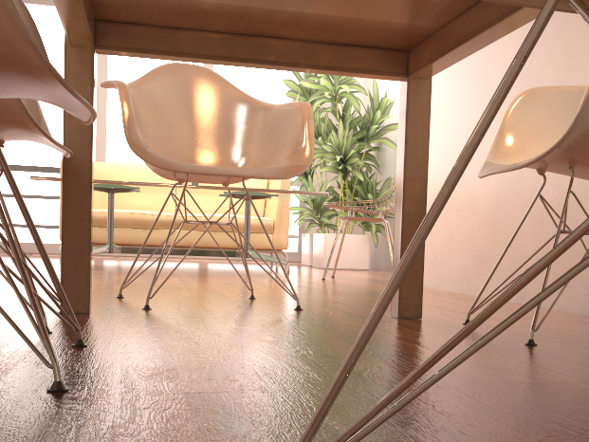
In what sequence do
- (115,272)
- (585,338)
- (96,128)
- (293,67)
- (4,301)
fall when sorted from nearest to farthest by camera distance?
1. (585,338)
2. (293,67)
3. (4,301)
4. (115,272)
5. (96,128)

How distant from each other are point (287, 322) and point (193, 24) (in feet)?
2.74

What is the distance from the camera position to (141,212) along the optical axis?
6704mm

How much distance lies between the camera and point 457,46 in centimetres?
208

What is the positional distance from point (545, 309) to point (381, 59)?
3.98 feet

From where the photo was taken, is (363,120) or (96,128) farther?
(96,128)

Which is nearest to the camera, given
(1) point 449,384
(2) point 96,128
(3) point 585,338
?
(1) point 449,384

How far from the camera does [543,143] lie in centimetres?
238

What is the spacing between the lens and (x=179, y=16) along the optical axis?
2.24m

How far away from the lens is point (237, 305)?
2763 mm

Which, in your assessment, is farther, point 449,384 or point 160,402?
point 449,384

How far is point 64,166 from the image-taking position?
2304 millimetres

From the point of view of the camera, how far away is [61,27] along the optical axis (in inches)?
332

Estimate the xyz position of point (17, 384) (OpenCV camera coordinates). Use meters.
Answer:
(-0.39, 0.23, 1.19)

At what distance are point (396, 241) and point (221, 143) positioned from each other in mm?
895

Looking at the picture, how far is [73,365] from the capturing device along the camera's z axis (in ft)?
4.52

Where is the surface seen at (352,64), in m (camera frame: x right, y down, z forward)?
(0.17, -0.45, 2.45)

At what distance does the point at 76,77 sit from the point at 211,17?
40 centimetres

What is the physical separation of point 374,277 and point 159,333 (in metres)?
3.94

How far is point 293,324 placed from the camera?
7.14 ft

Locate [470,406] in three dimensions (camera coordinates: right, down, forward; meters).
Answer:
(0.24, 0.25, 1.11)

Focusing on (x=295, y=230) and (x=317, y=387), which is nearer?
(x=317, y=387)

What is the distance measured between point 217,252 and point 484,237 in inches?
101
